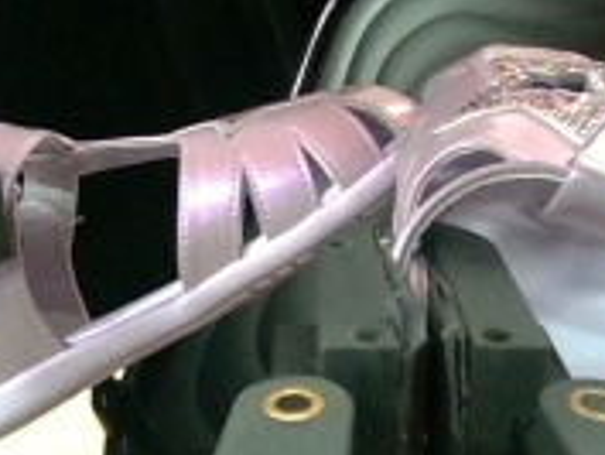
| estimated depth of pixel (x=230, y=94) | 147.2 centimetres |
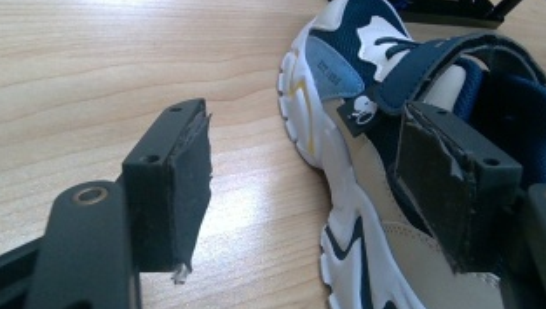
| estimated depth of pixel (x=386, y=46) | 18.8 centimetres |
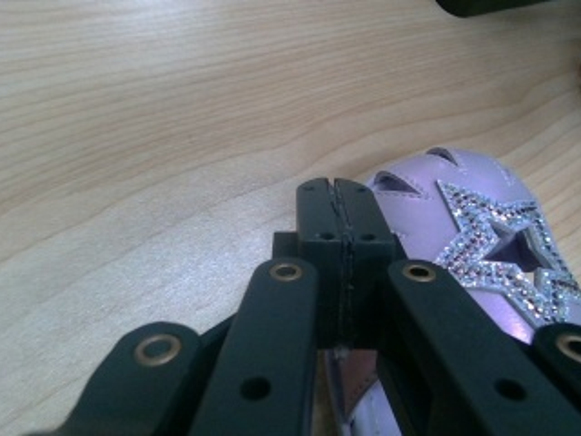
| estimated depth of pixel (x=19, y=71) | 13.7 centimetres |
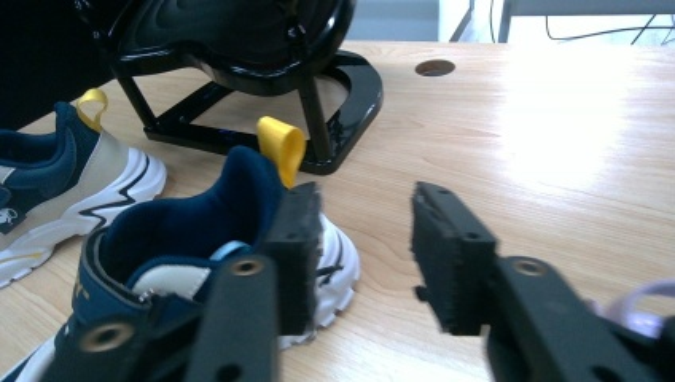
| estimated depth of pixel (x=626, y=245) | 21.8 centimetres |
